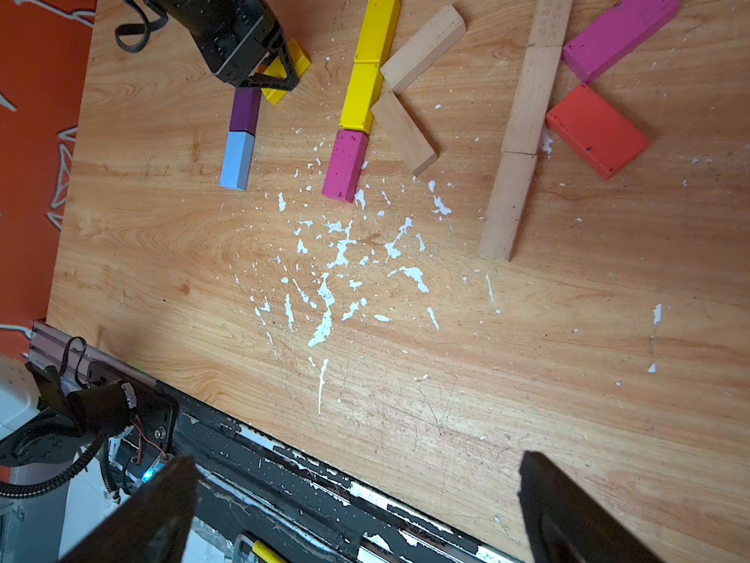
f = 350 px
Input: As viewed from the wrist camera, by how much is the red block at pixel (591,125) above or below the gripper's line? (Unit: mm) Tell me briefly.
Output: 68 mm up.
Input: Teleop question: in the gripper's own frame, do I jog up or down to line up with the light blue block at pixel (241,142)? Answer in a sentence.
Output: To aim directly at the light blue block at pixel (241,142), the end effector must shift, in its own frame, up.
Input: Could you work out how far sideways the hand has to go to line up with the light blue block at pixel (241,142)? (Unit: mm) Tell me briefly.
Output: For the light blue block at pixel (241,142): 140 mm left.
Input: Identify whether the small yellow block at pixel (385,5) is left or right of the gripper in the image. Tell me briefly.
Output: Right, I think.
